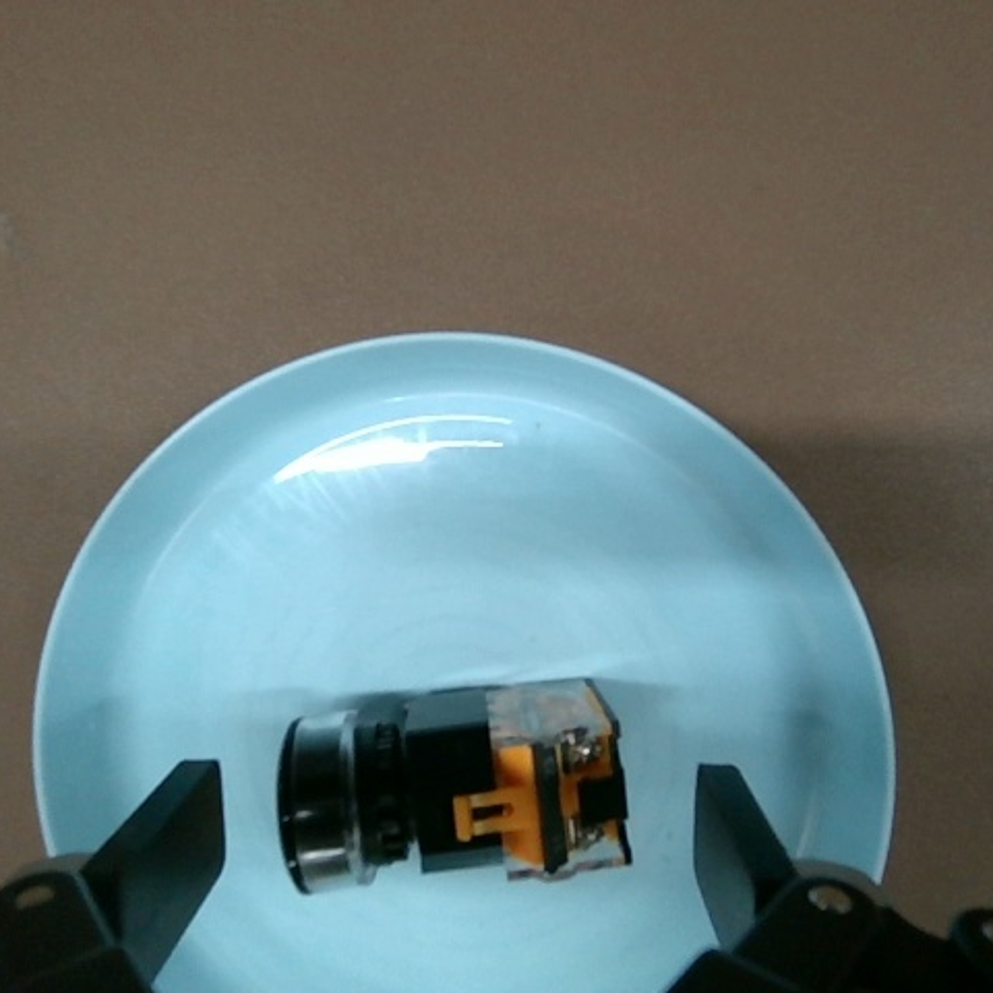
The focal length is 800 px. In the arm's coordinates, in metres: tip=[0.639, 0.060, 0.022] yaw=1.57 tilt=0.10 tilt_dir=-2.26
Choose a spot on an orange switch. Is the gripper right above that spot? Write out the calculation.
Orange switch: at (464, 805)
Going straight down, the gripper lands at: (459, 808)
Error right in the picture ≈ 0.003 m
Error up in the picture ≈ 0.006 m
Picture right, in the arm's axes = (cos(yaw), sin(yaw)) = (cos(1.57), sin(1.57)) = (0.001, 1.000)
Picture up, in the arm's axes = (-sin(yaw), cos(yaw)) = (-1.000, 0.001)
Move = error right * picture right + error up * picture up = 0.003 * (0.001, 1.000) + 0.006 * (-1.000, 0.001) = (-0.006, 0.003) m
Target = tip + move = (0.639, 0.060) + (-0.006, 0.003) = (0.633, 0.063) m
Distance to move = sqrt((-0.006)^2 + 0.003^2) = 0.007 m
Lined up (within 0.02 m)? 0.007 < 0.02, so yes
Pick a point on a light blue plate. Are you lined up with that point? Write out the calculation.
Light blue plate: at (462, 516)
Going straight down, the gripper lands at: (459, 808)
Error right in the picture ≈ -0.001 m
Error up in the picture ≈ 0.060 m
Picture right, in the arm's axes = (cos(yaw), sin(yaw)) = (cos(1.57), sin(1.57)) = (0.001, 1.000)
Picture up, in the arm's axes = (-sin(yaw), cos(yaw)) = (-1.000, 0.001)
Move = error right * picture right + error up * picture up = -0.001 * (0.001, 1.000) + 0.060 * (-1.000, 0.001) = (-0.060, -0.001) m
Target = tip + move = (0.639, 0.060) + (-0.060, -0.001) = (0.579, 0.059) m
Distance to move = sqrt((-0.060)^2 + (-0.001)^2) = 0.060 m
Lined up (within 0.02 m)? 0.060 >= 0.02, so no
